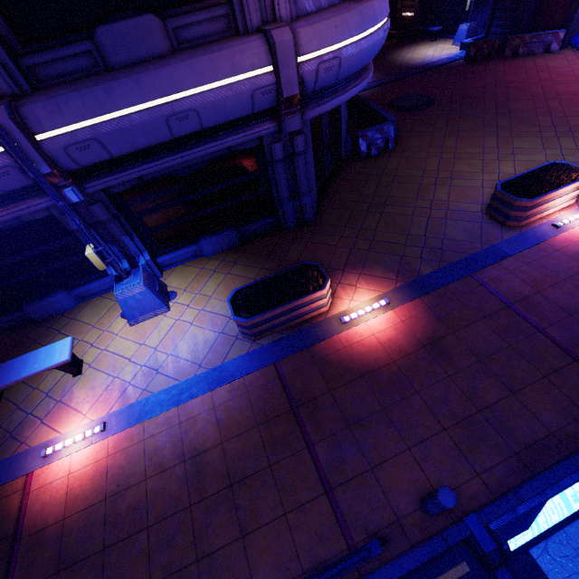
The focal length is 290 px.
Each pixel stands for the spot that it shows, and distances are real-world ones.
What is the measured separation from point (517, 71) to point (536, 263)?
46.5 ft

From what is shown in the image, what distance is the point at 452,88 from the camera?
1442 cm

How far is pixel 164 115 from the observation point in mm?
5281

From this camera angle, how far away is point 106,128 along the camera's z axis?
5090 millimetres

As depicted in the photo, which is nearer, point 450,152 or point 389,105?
point 450,152

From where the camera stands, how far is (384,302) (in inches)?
260

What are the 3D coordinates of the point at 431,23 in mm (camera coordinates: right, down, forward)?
(10705, -19949, 21750)

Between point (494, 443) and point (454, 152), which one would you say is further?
point (454, 152)

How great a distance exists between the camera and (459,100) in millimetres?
13312

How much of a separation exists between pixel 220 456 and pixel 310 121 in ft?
27.1

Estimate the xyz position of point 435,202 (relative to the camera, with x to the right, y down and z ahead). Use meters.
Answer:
(4.43, -2.65, 8.78)

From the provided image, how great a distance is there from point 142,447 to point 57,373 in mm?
3242

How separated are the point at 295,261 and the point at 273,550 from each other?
597 cm

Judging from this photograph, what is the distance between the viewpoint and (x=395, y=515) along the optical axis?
4223mm

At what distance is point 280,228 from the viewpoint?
916 cm

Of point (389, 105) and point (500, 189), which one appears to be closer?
point (500, 189)

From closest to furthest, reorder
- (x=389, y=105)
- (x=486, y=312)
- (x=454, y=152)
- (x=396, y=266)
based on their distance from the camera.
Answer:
(x=486, y=312)
(x=396, y=266)
(x=454, y=152)
(x=389, y=105)

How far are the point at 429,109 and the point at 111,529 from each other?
1741 cm

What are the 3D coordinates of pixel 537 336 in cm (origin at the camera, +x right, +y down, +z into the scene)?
(480, 92, 560)

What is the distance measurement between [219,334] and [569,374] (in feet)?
22.4

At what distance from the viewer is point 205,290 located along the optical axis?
787cm

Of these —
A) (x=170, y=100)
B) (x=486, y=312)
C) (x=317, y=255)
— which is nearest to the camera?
(x=170, y=100)

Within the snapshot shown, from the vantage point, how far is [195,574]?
415 cm
